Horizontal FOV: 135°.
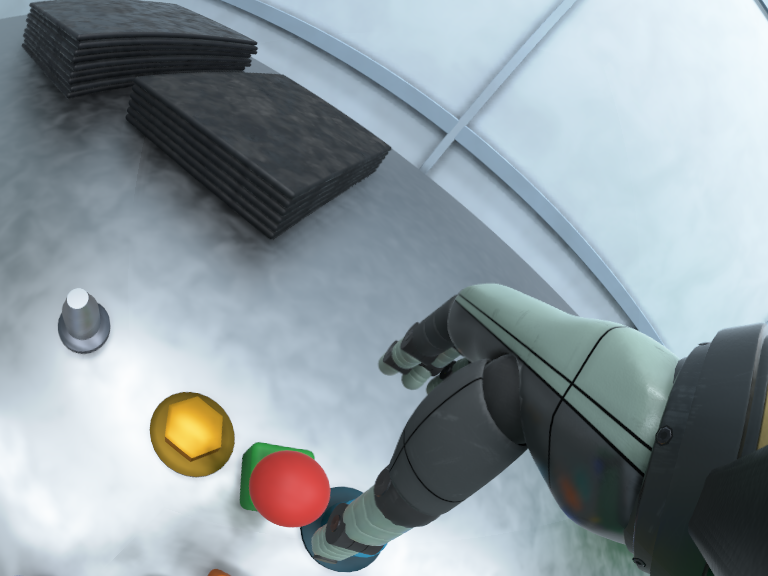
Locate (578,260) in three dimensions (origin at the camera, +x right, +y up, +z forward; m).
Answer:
(0.951, 0.134, 1.394)

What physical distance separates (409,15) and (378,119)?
515 millimetres

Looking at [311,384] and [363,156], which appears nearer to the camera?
[311,384]

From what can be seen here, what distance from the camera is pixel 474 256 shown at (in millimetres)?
1053

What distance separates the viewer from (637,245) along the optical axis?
1249 millimetres

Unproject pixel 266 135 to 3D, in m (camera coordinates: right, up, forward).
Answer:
(-0.227, 0.295, 0.554)

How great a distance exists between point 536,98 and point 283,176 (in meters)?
1.17

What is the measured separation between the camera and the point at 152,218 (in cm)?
41.0

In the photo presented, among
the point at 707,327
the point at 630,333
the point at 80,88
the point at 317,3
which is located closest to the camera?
the point at 630,333

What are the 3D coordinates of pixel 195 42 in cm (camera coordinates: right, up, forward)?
(-54.3, 70.8, 63.8)

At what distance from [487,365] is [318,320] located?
0.42 meters

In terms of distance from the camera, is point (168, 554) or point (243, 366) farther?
point (243, 366)

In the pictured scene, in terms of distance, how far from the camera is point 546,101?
109.0 cm

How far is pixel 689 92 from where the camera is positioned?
2.615 ft

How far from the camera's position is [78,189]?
0.34m

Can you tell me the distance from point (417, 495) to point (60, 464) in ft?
1.12

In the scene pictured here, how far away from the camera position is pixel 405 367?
21.1 cm

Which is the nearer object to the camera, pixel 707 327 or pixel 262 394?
pixel 262 394

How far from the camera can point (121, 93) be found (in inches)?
20.79

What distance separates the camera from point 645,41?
77.3cm

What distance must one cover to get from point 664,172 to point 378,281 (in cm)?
145.0

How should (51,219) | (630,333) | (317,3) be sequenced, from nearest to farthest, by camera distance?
(630,333) < (51,219) < (317,3)

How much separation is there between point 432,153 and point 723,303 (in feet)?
6.32
